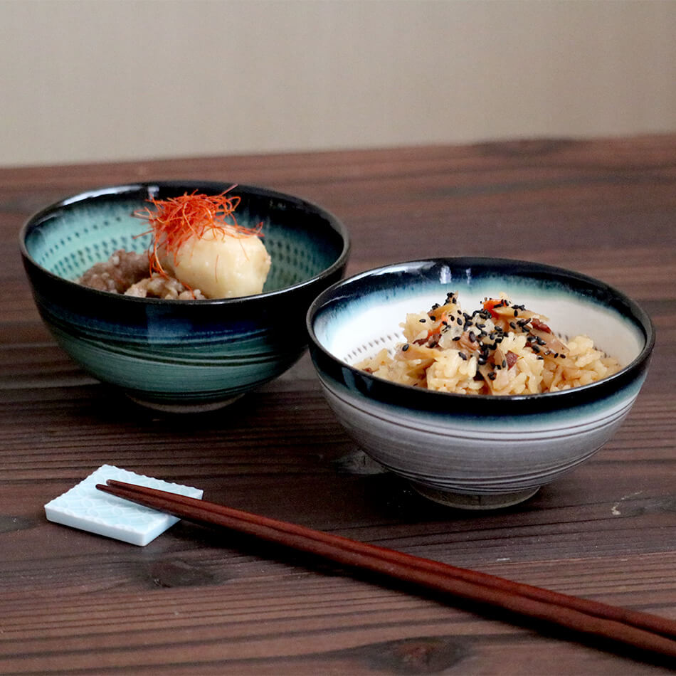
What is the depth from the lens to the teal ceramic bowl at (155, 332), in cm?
76.4
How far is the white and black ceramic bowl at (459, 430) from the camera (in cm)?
68.9
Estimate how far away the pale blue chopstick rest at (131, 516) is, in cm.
70.7
